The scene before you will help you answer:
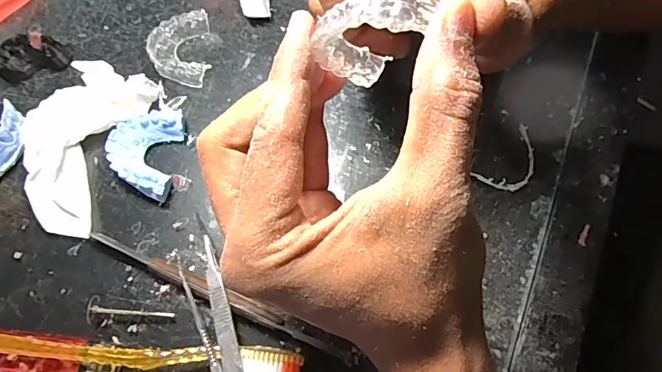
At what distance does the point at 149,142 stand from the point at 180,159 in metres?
0.023

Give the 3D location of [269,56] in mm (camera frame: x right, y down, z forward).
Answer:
(-43, -91, 317)

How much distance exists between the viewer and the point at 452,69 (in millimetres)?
132

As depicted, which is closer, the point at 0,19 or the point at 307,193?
the point at 307,193

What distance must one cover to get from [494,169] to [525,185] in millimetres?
21

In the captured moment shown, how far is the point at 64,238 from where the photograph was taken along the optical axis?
27.9cm

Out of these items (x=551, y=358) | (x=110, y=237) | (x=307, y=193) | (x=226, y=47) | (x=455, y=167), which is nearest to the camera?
(x=455, y=167)

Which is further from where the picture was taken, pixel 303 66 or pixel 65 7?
pixel 65 7

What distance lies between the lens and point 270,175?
0.146 meters

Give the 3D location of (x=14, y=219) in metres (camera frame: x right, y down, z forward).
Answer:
(-0.200, 0.021, 0.285)

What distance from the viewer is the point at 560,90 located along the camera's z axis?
29.9cm

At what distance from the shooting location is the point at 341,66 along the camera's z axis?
177mm

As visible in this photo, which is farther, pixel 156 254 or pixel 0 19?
pixel 0 19

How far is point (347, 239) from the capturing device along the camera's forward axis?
146mm

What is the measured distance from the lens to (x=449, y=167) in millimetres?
135

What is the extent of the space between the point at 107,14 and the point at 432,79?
0.296 meters

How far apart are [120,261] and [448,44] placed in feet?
0.762

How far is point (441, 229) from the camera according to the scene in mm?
138

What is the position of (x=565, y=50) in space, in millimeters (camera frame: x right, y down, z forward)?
(160, -93, 307)

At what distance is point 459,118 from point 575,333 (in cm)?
18.5

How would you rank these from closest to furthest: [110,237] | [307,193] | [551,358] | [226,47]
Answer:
[307,193] → [551,358] → [110,237] → [226,47]

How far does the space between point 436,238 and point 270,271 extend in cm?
5.4

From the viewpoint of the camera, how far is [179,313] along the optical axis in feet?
0.857
